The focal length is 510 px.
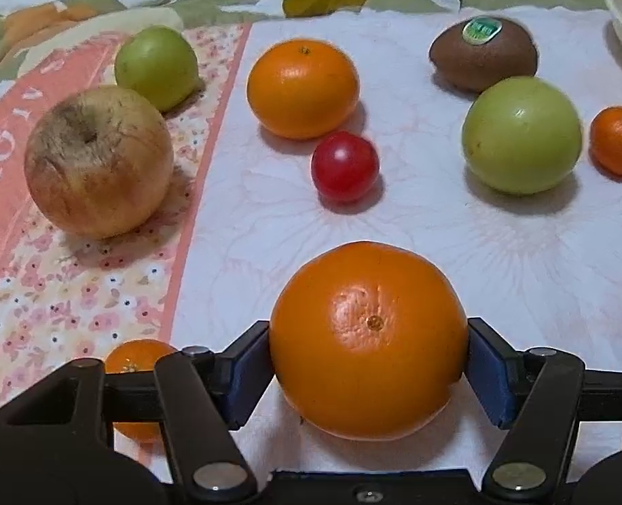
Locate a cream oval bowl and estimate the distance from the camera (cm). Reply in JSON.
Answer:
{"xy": [615, 5], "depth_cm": 28.6}

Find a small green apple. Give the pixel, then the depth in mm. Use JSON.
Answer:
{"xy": [158, 67], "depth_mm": 272}

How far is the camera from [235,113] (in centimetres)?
28.5

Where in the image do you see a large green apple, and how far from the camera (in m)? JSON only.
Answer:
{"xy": [521, 135], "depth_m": 0.193}

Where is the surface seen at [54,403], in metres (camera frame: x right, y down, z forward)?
(-0.052, 0.031, 0.090)

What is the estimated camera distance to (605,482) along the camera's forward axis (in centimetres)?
5.5

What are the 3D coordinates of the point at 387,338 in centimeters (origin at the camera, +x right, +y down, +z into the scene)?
(1.8, 2.1, 12.1)

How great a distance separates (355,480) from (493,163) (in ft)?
0.553

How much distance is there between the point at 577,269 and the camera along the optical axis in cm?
19.3

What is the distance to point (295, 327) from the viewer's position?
130 millimetres

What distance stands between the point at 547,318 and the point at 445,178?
86 millimetres

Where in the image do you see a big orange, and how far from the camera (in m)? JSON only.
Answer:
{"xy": [369, 341], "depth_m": 0.121}

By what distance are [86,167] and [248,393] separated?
12.7 centimetres

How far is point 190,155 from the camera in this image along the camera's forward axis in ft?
0.876

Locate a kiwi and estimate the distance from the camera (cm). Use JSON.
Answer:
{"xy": [483, 55], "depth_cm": 24.5}

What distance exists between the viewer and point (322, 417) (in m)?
0.128

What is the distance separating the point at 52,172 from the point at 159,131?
0.170 feet

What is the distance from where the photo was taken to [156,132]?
0.213 metres

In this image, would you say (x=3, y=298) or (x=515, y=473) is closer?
(x=515, y=473)

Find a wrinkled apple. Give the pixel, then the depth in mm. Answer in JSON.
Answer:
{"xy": [99, 161], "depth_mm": 196}

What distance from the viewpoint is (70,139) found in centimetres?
19.9

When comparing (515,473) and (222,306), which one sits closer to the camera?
(515,473)
